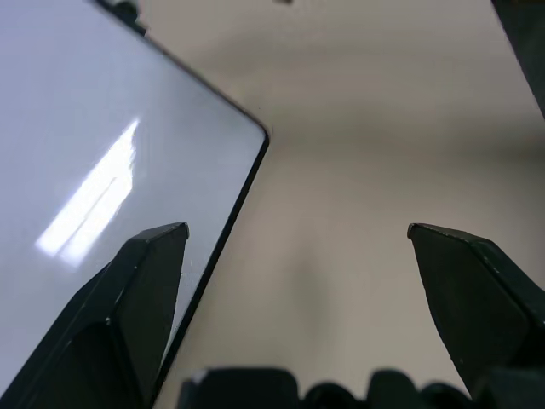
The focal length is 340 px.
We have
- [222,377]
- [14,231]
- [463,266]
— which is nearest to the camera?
[222,377]

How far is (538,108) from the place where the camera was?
0.264 metres

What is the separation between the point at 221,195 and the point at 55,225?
8.5cm

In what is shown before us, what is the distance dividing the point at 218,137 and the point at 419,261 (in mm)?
151

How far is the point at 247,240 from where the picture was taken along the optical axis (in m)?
0.198

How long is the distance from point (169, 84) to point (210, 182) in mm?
69

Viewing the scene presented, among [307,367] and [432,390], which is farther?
[307,367]

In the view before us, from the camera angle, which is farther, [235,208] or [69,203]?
[235,208]

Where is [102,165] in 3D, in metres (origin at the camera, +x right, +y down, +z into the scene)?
(-0.084, -0.020, 0.166)

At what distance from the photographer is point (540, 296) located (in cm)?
6.2

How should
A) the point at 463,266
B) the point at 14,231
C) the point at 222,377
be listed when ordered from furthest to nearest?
the point at 14,231 → the point at 463,266 → the point at 222,377

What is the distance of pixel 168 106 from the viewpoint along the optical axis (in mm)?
201

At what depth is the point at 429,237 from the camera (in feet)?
0.305

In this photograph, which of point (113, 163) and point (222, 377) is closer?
point (222, 377)

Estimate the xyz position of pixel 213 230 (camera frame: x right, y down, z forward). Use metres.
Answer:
(-0.033, 0.013, 0.187)

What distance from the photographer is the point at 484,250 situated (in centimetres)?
7.3

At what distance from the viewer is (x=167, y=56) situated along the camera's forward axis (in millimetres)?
216

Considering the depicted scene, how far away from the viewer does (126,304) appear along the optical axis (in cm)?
6.3

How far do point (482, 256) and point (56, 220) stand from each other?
0.522ft

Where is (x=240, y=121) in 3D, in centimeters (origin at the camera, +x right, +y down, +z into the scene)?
(-2.2, -5.8, 22.9)

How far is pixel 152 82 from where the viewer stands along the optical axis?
0.201 metres

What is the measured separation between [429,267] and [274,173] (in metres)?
0.150
